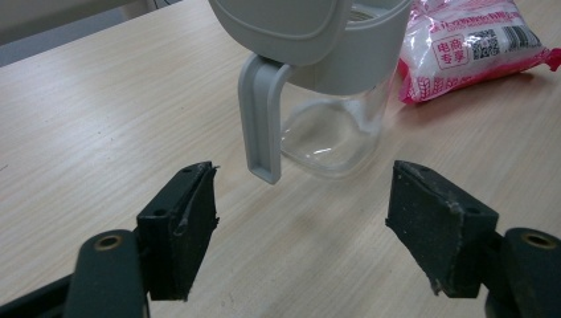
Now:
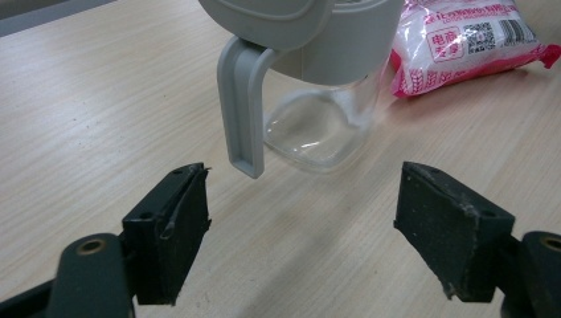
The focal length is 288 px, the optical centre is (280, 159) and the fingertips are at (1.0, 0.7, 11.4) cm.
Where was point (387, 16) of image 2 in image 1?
[394, 31]
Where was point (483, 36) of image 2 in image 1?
[487, 43]
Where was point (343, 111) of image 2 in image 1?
[354, 119]
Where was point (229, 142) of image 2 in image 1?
[248, 150]
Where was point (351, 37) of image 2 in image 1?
[361, 52]
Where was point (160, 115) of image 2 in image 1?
[179, 127]
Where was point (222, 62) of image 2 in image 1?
[243, 78]
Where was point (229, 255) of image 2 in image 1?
[250, 257]
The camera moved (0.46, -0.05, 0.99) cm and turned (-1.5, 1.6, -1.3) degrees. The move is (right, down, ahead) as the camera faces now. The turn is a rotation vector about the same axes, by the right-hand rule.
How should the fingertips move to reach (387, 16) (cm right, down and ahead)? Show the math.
Same point in image 1: (394, 31)
Lens distortion: small
Without the rotation = (394, 31) rotated by (1.5, -1.6, 1.3) degrees = (389, 26)
Shift in y = 26 − 16 = 10 px
Pixels from centre = 26 − 159 = -133 px
Depth = (focal length × move down − pixels from centre × move ahead) / shift = (288 × (-0.05) − (-133) × 0.99) / 10 = (-14.4 − (-131.67)) / 10 = 117.27 / 10 = 11.7 cm
Right of the camera = (x − centre x) × depth / focal length = (387 − 280) × 11.7 / 288 = 4.3 cm
Down from the camera = (y − centre y) × depth / focal length = (16 − 159) × 11.7 / 288 = -5.8 cm
Offset = (right, down, depth) − fingertips = (4.3, -5.8, 11.7) − (1.0, 0.7, 11.4) = (3.3, -6.5, 0.3) cm
Would the fingertips close on that exact spot? no
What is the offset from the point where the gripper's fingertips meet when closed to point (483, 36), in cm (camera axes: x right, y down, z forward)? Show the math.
Same point in image 1: (487, 43)
Lens distortion: small
Without the rotation = (487, 43) rotated by (1.5, -1.6, 1.3) degrees = (480, 41)
Shift in y = 41 − 36 = 5 px, too small to triangulate
Estimated depth ≈ 21.9 cm
Right of the camera ≈ 15.6 cm
Down from the camera ≈ -9.4 cm
Offset = (right, down, depth) − fingertips = (15.6, -9.4, 21.9) − (1.0, 0.7, 11.4) = (14.6, -10.1, 10.5) cm
Would the fingertips close on that exact spot? no
